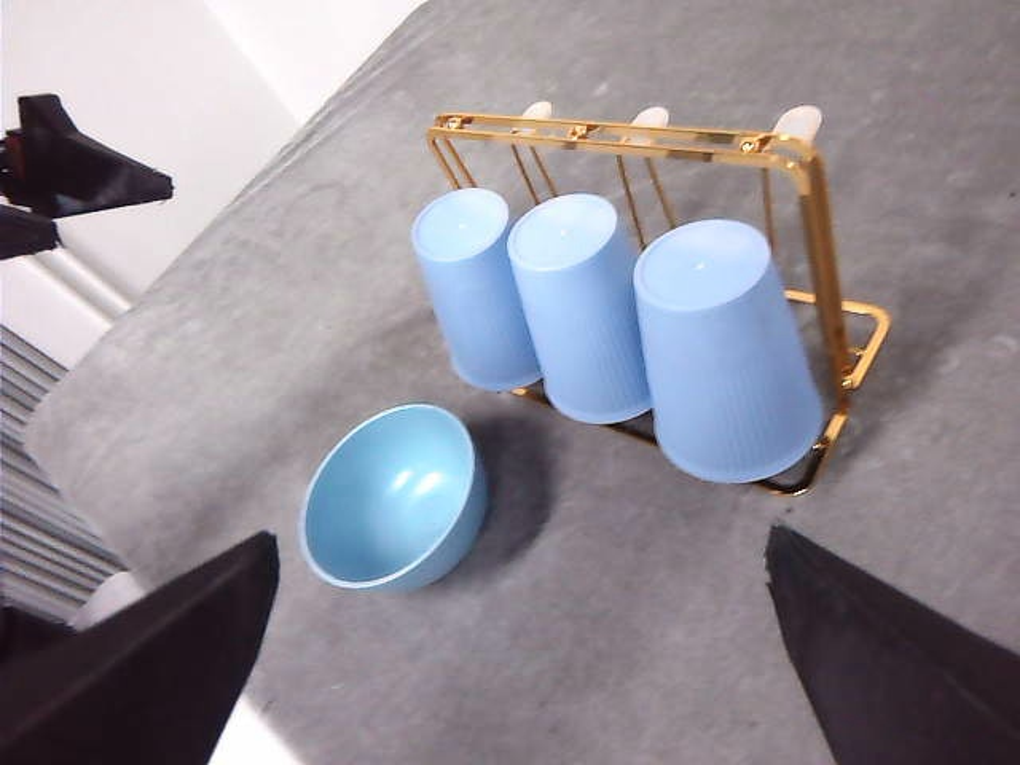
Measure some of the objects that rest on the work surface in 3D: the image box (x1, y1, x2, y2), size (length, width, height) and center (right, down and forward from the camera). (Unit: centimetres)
light blue bowl: [298, 403, 488, 591], [11.7, 11.4, 5.7], [-6.2, 7.8, 44.6] cm

